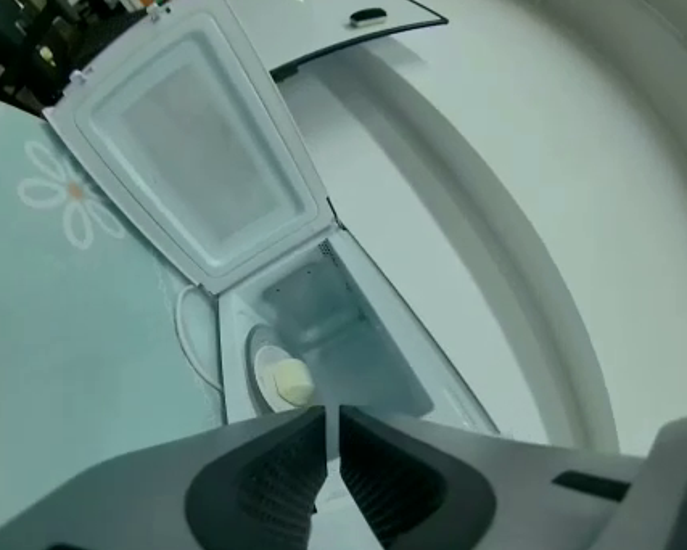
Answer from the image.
the dish at pixel column 285, row 380 depth value: 31.3 cm
range the dish at pixel column 285, row 380 to point column 404, row 312: 19.0 cm
farther of point column 168, row 406 and point column 456, row 140: point column 456, row 140
sensor-to-point column 259, row 352 distance: 32.0 cm
point column 394, row 344 depth (from camera): 23.8 cm
farthest of point column 404, row 312 and point column 517, row 258: point column 517, row 258
measured depth of point column 222, row 272: 35.3 cm
